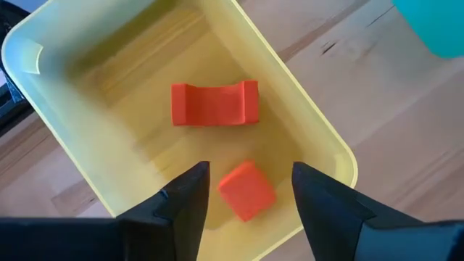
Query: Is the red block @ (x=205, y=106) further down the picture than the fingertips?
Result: no
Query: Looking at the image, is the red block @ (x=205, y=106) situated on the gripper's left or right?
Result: left
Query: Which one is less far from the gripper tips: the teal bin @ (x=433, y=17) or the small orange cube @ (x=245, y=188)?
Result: the small orange cube
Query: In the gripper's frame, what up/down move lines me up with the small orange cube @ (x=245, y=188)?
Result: 4.0 cm down
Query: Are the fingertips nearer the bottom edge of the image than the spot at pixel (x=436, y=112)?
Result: yes
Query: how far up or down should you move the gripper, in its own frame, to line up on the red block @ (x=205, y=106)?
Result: 1.6 cm up
